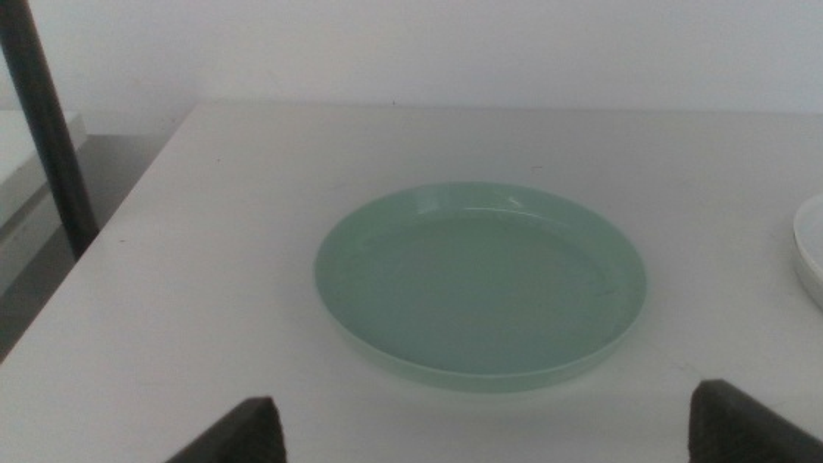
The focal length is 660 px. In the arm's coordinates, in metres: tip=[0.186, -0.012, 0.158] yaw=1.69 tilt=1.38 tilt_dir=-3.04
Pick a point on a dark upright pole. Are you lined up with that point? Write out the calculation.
Dark upright pole: at (43, 120)
Spot straight below the gripper: below the image
Gap right in the image: about -0.231 m
Gap up in the image: about 0.267 m
Image right, in the arm's axes = (cos(yaw), sin(yaw)) = (cos(1.69), sin(1.69)) = (-0.119, 0.993)
Image up, in the arm's axes = (-sin(yaw), cos(yaw)) = (-0.993, -0.119)
Move = gap right * image right + gap up * image up = -0.231 * (-0.119, 0.993) + 0.267 * (-0.993, -0.119) = (-0.238, -0.261) m
Goal = tip + move = (0.186, -0.012) + (-0.238, -0.261) = (-0.052, -0.273) m
Distance to move = sqrt((-0.238)^2 + (-0.261)^2) = 0.353 m
Lined up (within 0.02 m)? 0.353 >= 0.02, so no
